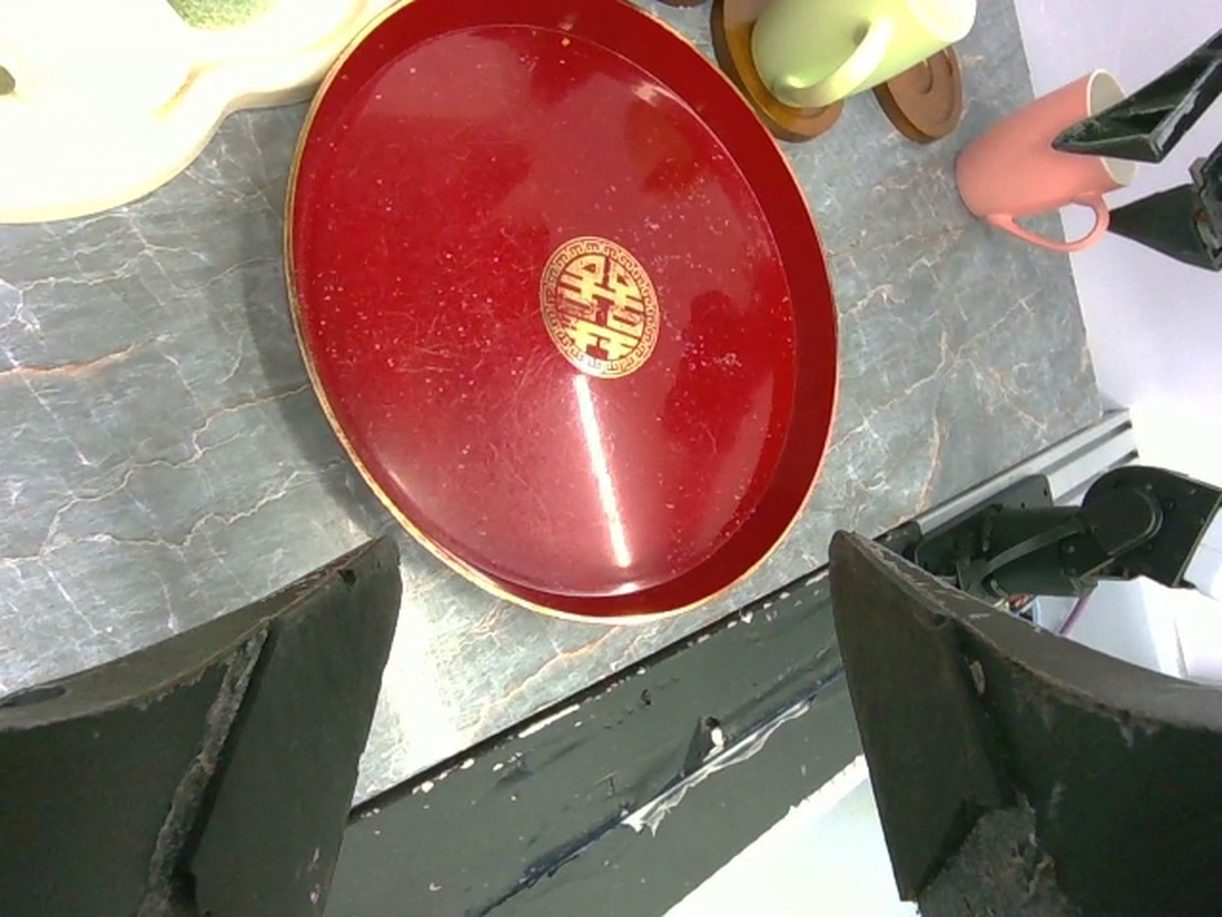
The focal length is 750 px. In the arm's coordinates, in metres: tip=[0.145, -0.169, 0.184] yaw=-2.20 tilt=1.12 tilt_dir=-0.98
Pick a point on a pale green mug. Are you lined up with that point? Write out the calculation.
Pale green mug: at (821, 52)
Where the gripper would land, going straight down: (355, 562)
Gap right in the image ≈ 0.218 m
Gap up in the image ≈ 0.275 m
Image right, in the arm's axes = (cos(yaw), sin(yaw)) = (cos(-2.20), sin(-2.20)) = (-0.589, -0.808)
Image up, in the arm's axes = (-sin(yaw), cos(yaw)) = (0.808, -0.589)
Move = gap right * image right + gap up * image up = 0.218 * (-0.589, -0.808) + 0.275 * (0.808, -0.589) = (0.094, -0.338) m
Goal = tip + move = (0.145, -0.169) + (0.094, -0.338) = (0.239, -0.507) m
Length of the move = sqrt(0.094^2 + (-0.338)^2) = 0.351 m
Lined up (within 0.02 m)? 0.351 >= 0.02, so no
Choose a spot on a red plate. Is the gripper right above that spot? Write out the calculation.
Red plate: at (558, 276)
Where the gripper would land, going straight down: (355, 562)
Gap right in the image ≈ 0.087 m
Gap up in the image ≈ 0.135 m
Image right, in the arm's axes = (cos(yaw), sin(yaw)) = (cos(-2.20), sin(-2.20)) = (-0.589, -0.808)
Image up, in the arm's axes = (-sin(yaw), cos(yaw)) = (0.808, -0.589)
Move = gap right * image right + gap up * image up = 0.087 * (-0.589, -0.808) + 0.135 * (0.808, -0.589) = (0.058, -0.150) m
Goal = tip + move = (0.145, -0.169) + (0.058, -0.150) = (0.203, -0.319) m
Length of the move = sqrt(0.058^2 + (-0.150)^2) = 0.161 m
Lined up (within 0.02 m)? 0.161 >= 0.02, so no
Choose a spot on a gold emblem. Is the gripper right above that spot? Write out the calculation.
Gold emblem: at (596, 291)
Where the gripper would land, going straight down: (355, 562)
Gap right in the image ≈ 0.109 m
Gap up in the image ≈ 0.132 m
Image right, in the arm's axes = (cos(yaw), sin(yaw)) = (cos(-2.20), sin(-2.20)) = (-0.589, -0.808)
Image up, in the arm's axes = (-sin(yaw), cos(yaw)) = (0.808, -0.589)
Move = gap right * image right + gap up * image up = 0.109 * (-0.589, -0.808) + 0.132 * (0.808, -0.589) = (0.042, -0.166) m
Goal = tip + move = (0.145, -0.169) + (0.042, -0.166) = (0.187, -0.335) m
Length of the move = sqrt(0.042^2 + (-0.166)^2) = 0.171 m
Lined up (within 0.02 m)? 0.171 >= 0.02, so no
